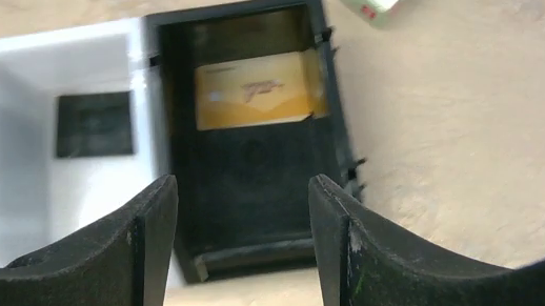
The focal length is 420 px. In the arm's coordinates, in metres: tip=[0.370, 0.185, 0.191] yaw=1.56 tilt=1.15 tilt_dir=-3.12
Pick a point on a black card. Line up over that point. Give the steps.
Black card: pixel (94, 124)
Spot straight below the gripper: (263, 218)
Error right in the picture ~ -0.137 m
Error up in the picture ~ 0.077 m
Picture right, in the arm's axes = (cos(yaw), sin(yaw)) = (cos(1.56), sin(1.56)) = (0.011, 1.000)
Picture up, in the arm's axes = (-sin(yaw), cos(yaw)) = (-1.000, 0.011)
Move = error right * picture right + error up * picture up = -0.137 * (0.011, 1.000) + 0.077 * (-1.000, 0.011) = (-0.079, -0.136) m
Target = tip + move = (0.370, 0.185) + (-0.079, -0.136) = (0.291, 0.049) m
Distance to move = sqrt((-0.079)**2 + (-0.136)**2) = 0.157 m
Lined up before the move (within 0.02 m)? 0.157 >= 0.02, so no
